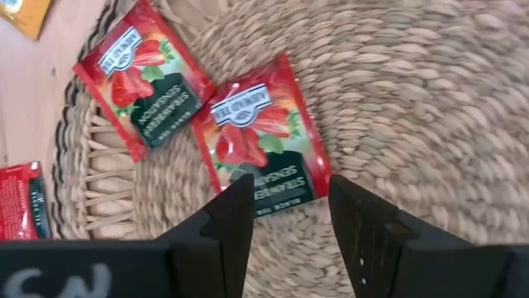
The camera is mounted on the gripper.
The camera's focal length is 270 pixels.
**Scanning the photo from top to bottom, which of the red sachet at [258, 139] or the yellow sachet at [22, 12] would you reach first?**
the yellow sachet

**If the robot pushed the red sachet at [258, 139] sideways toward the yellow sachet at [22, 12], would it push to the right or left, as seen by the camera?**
left

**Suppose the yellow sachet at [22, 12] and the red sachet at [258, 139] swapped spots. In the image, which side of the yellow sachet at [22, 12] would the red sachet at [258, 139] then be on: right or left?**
left

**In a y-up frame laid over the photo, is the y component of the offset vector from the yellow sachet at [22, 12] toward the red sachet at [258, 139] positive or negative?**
negative

